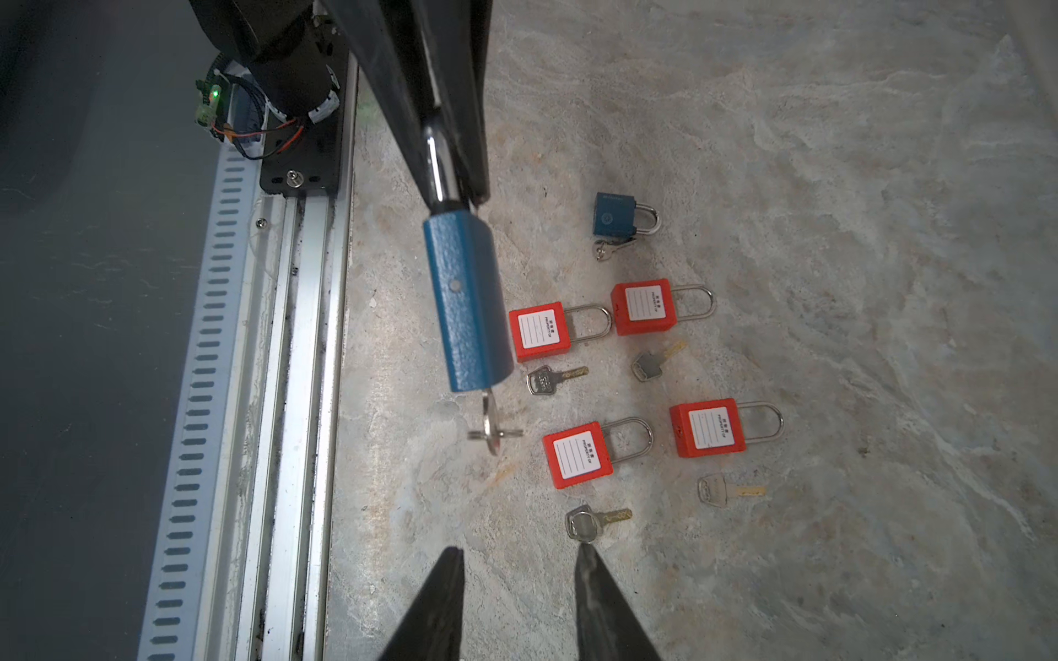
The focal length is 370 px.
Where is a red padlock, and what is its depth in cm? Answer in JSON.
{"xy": [644, 304], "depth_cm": 31.3}
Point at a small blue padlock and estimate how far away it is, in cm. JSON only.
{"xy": [615, 207], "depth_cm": 34.0}
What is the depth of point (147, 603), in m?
0.279
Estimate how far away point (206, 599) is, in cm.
28.0
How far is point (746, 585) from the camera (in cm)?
28.3
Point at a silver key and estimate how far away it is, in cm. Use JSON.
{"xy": [586, 521], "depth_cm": 29.0}
